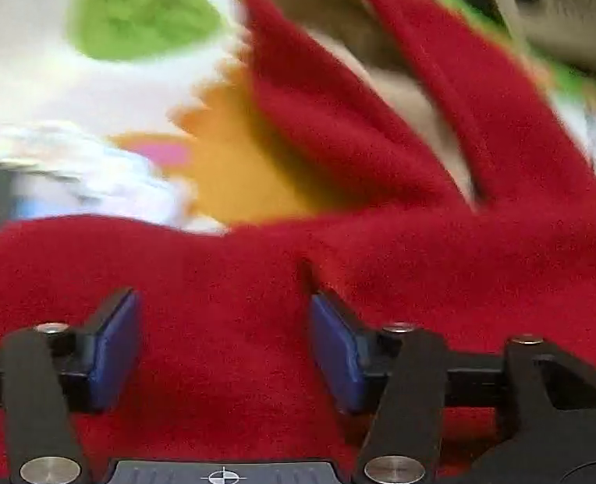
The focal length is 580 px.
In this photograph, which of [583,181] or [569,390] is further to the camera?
[583,181]

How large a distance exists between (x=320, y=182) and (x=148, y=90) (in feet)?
0.457

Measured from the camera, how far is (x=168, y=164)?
310mm

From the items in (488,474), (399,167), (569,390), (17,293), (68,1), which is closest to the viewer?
(488,474)

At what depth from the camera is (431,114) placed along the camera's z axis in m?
0.311

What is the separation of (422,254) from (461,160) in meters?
0.129

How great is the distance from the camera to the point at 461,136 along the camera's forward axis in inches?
12.05

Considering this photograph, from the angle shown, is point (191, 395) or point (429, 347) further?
point (191, 395)

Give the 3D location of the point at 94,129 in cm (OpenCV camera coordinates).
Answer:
(-11.9, -6.5, 32.3)

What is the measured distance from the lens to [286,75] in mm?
327

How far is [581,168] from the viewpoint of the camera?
31.2 cm

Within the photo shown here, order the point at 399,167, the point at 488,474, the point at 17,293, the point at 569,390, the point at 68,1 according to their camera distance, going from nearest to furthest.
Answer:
the point at 488,474, the point at 569,390, the point at 17,293, the point at 399,167, the point at 68,1

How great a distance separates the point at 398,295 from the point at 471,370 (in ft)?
0.315

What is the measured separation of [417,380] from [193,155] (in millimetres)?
257

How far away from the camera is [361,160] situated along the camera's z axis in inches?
11.47

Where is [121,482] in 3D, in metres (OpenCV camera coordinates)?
(-0.020, 0.029, 0.062)

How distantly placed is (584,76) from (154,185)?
1105 mm

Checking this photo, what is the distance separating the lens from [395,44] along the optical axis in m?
0.327

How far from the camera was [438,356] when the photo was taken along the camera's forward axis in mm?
99

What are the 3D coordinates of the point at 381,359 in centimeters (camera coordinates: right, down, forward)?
(1.6, 2.2, 10.8)

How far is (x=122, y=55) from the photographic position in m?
0.414

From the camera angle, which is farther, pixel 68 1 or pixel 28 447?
pixel 68 1

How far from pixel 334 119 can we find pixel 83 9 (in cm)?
25.3
